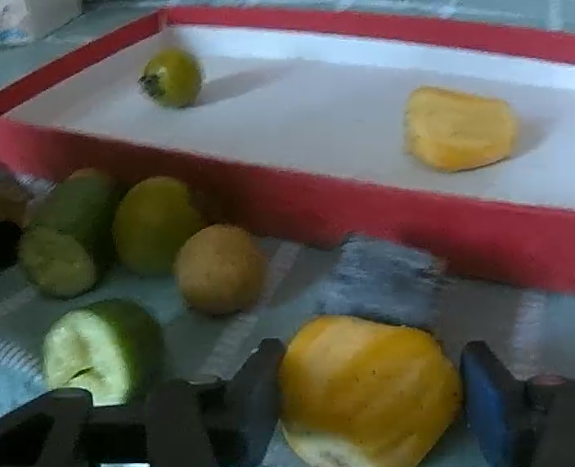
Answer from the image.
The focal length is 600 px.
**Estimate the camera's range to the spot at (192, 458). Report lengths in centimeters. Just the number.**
7.4

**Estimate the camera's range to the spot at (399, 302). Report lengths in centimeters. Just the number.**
16.4

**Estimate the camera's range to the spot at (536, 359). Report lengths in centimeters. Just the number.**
17.5

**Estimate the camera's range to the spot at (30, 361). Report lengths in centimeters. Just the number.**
19.4

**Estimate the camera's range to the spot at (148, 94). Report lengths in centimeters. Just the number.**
33.4

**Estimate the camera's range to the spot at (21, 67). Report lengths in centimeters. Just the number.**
46.6

